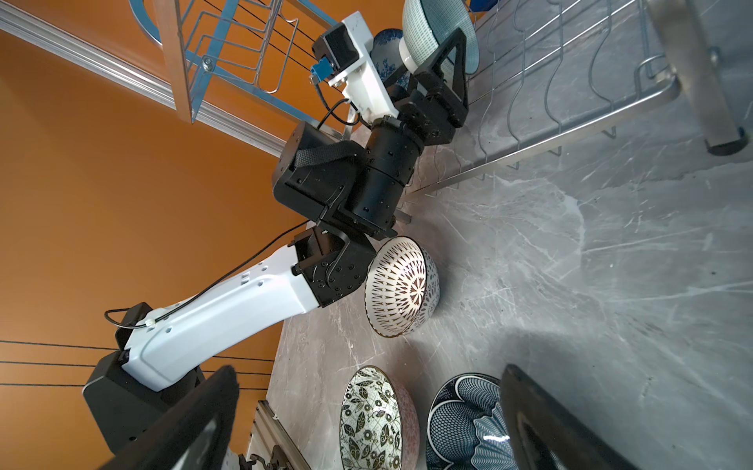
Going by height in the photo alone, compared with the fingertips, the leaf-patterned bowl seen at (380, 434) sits lower.
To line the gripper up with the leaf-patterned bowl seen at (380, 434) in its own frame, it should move 1.4 centimetres to the right and 27.4 centimetres down.
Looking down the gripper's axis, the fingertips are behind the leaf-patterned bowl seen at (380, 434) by 12.6 centimetres.
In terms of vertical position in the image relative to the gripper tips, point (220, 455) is further down.
